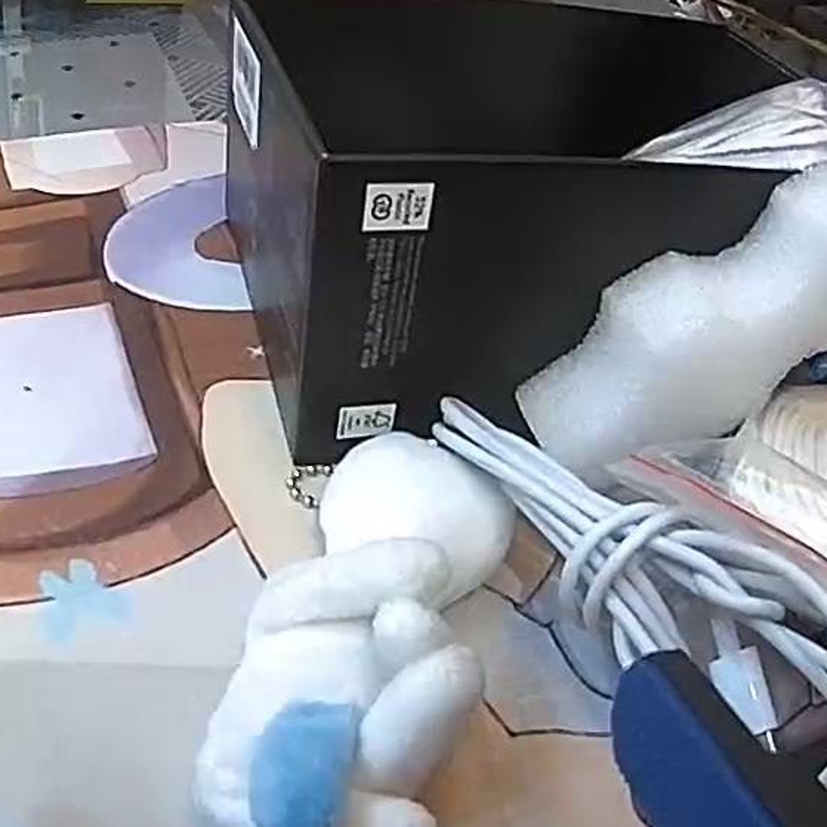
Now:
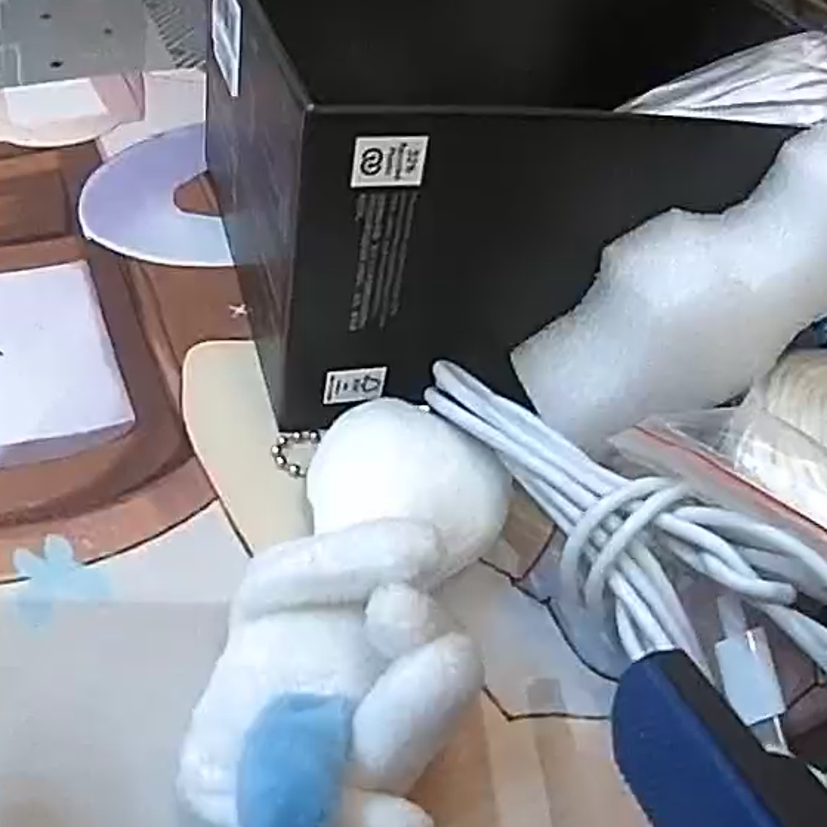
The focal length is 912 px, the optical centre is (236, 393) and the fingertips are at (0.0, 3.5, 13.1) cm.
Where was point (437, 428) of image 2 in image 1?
[443, 459]
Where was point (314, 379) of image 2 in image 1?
[327, 415]
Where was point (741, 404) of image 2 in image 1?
[736, 436]
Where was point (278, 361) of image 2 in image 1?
[294, 398]
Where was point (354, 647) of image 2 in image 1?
[362, 658]
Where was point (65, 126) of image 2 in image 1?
[91, 175]
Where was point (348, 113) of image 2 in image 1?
[359, 161]
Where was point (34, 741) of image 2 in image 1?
[56, 750]
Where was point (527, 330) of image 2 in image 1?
[531, 368]
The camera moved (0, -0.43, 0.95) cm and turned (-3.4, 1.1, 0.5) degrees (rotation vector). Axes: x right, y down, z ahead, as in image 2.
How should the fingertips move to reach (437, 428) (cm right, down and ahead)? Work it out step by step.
In image 1: (443, 459)
Lens distortion: small
Corrected for the turn = (443, 459) rotated by (3.4, -1.1, -0.5) degrees = (425, 403)
Disparity in y = 403 - 428 = -25 px
Pixels from centre = 403 - 393 = 10 px
Depth = (focal length * move down - pixels from centre * move ahead) / disparity = (912 * (-0.43) - 10 * 0.95) / (-25) = (-392.16 - 9.5) / (-25) = -401.66 / (-25) = 16.1 cm
Right of the camera = (x - centre x) * depth / focal length = (437 - 236) * 16.1 / 912 = 3.5 cm
Down from the camera = (y - centre y) * depth / focal length = (428 - 393) * 16.1 / 912 = 0.6 cm
Offset = (right, down, depth) - fingertips = (3.5, 0.6, 16.1) - (0.0, 3.5, 13.1) = (3.5, -2.9, 3.0) cm
If I closed now, would that point be between the fingertips? no
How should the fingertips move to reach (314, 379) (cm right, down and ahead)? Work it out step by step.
In image 1: (327, 415)
Lens distortion: small
Corrected for the turn = (327, 415) rotated by (3.4, -1.1, -0.5) degrees = (309, 360)
Disparity in y = 360 - 379 = -19 px
Pixels from centre = 360 - 393 = -33 px
Depth = (focal length * move down - pixels from centre * move ahead) / disparity = (912 * (-0.43) - (-33) * 0.95) / (-19) = (-392.16 - (-31.35)) / (-19) = -360.81 / (-19) = 19.0 cm
Right of the camera = (x - centre x) * depth / focal length = (314 - 236) * 19.0 / 912 = 1.6 cm
Down from the camera = (y - centre y) * depth / focal length = (379 - 393) * 19.0 / 912 = -0.3 cm
Offset = (right, down, depth) - fingertips = (1.6, -0.3, 19.0) - (0.0, 3.5, 13.1) = (1.6, -3.8, 5.9) cm
If I closed now, would that point be between the fingertips? no
